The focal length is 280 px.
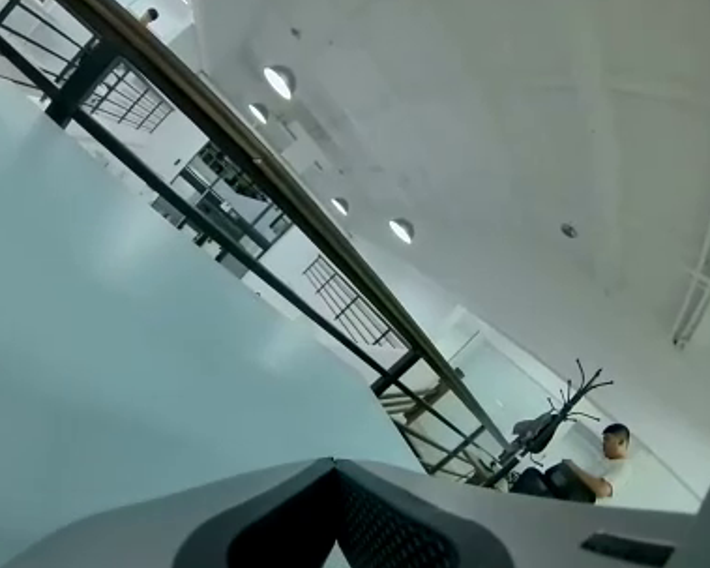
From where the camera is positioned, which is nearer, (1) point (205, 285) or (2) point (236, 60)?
(1) point (205, 285)

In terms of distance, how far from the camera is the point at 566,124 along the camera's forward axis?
2.264 metres

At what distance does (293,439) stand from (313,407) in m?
0.128

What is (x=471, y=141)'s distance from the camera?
3.290 m

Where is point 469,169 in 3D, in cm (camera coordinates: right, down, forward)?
(154.8, -156.5, 362.4)

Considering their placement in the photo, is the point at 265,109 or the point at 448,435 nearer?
the point at 448,435

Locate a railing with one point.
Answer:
(231,171)

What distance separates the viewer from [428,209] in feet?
15.830

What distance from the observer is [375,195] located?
5.626 meters

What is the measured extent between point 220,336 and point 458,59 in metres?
3.543

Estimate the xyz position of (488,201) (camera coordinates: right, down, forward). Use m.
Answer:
(1.876, -1.184, 3.785)

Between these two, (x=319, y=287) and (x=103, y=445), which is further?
(x=319, y=287)

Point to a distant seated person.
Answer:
[611, 450]

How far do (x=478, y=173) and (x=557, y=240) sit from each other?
4.468 ft

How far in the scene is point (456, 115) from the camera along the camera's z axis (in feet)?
10.337

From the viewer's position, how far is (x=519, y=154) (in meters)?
2.925

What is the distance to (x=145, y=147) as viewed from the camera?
4.950 metres

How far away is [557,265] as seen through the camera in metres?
3.559

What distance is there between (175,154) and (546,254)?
7.823 m
